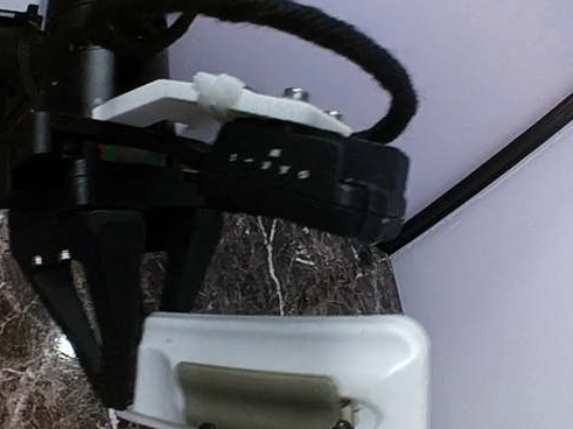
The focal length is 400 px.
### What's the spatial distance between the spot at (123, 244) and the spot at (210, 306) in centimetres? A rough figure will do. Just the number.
34

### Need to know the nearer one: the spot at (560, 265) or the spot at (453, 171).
spot at (560, 265)

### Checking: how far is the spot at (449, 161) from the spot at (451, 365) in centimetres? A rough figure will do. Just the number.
38

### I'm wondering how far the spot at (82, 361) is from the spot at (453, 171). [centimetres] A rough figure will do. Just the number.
76

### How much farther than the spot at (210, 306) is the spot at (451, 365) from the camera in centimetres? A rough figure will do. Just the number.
19

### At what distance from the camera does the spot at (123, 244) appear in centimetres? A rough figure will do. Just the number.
12

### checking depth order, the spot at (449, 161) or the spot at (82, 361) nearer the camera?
spot at (82, 361)

